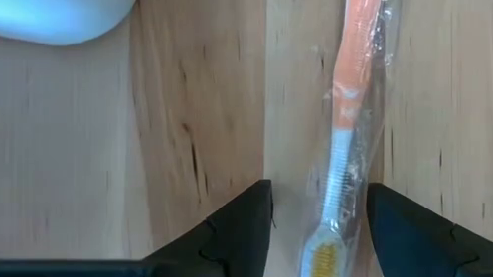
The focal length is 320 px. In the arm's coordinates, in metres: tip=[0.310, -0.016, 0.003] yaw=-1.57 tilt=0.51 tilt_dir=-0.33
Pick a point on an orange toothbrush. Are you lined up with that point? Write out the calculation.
Orange toothbrush: at (344, 143)
Going straight down, the gripper lands at: (321, 201)
Error right in the picture ~ 0.007 m
Error up in the picture ~ 0.019 m
Picture right, in the arm's axes = (cos(yaw), sin(yaw)) = (cos(-1.57), sin(-1.57)) = (0.001, -1.000)
Picture up, in the arm's axes = (-sin(yaw), cos(yaw)) = (1.000, 0.001)
Move = error right * picture right + error up * picture up = 0.007 * (0.001, -1.000) + 0.019 * (1.000, 0.001) = (0.019, -0.007) m
Target = tip + move = (0.310, -0.016) + (0.019, -0.007) = (0.329, -0.023) m
Length of the move = sqrt(0.019**2 + (-0.007)**2) = 0.02025 m
Lined up (within 0.02 m)? 0.02025 >= 0.02, so no
